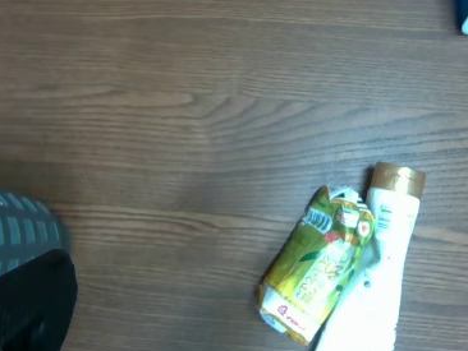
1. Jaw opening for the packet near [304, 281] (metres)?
0.065
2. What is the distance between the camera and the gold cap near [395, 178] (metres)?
0.377
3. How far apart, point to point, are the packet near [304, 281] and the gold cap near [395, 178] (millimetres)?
122
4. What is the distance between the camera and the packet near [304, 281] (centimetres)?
36.0
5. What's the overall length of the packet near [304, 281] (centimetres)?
13.6
